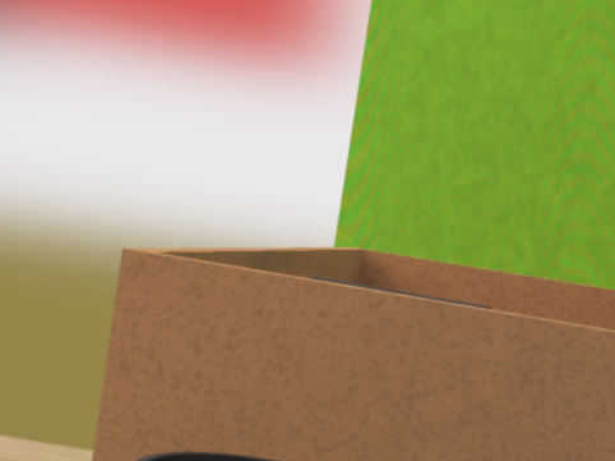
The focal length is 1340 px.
Find the distance between the spot at pixel (273, 265) and the camera. No need to be exact. Approximately 70cm.
In this image, is the spot at pixel (132, 386) over 100cm away from the camera? No.
I'd like the distance from the camera to the spot at pixel (468, 271). No need to be exact. Approximately 87cm.
For the log: distance between the spot at pixel (228, 350) and the spot at pixel (132, 386)? No need to be exact. Approximately 4cm.
So how far away from us is the spot at pixel (341, 312) in this picture? No need to be exact. Approximately 51cm.
Depth to the spot at pixel (604, 312), please. No need to be exact. Approximately 84cm.
